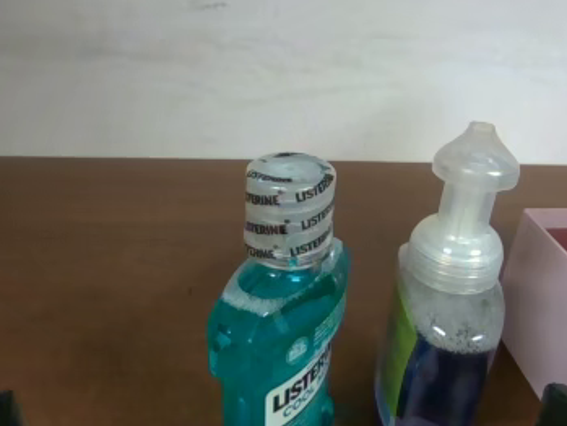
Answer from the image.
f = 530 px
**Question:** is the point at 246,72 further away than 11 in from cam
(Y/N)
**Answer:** Y.

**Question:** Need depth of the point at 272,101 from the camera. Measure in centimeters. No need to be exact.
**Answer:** Its depth is about 60 cm.

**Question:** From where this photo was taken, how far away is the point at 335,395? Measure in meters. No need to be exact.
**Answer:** About 0.32 m.

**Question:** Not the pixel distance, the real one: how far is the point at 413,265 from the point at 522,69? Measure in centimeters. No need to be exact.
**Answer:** It comes to 45 cm.

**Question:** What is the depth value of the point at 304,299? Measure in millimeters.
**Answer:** Looks like 187 mm.

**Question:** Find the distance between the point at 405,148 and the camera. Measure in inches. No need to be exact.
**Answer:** It's about 25 in away.

